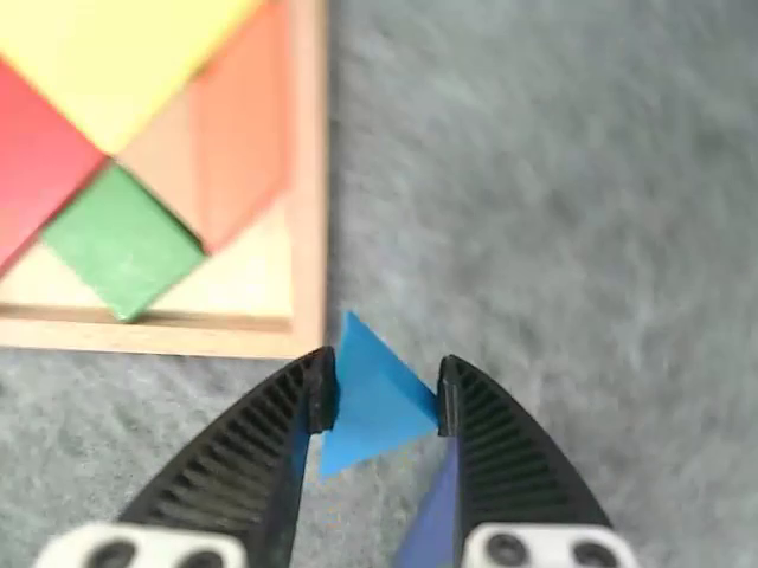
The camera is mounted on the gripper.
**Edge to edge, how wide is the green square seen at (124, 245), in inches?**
Around 1.5 inches

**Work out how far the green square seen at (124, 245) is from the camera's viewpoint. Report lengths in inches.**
Around 6.8 inches

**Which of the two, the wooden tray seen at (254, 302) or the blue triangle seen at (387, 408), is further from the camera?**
The wooden tray

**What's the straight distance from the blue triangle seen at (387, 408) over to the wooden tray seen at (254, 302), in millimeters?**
Around 71 millimeters

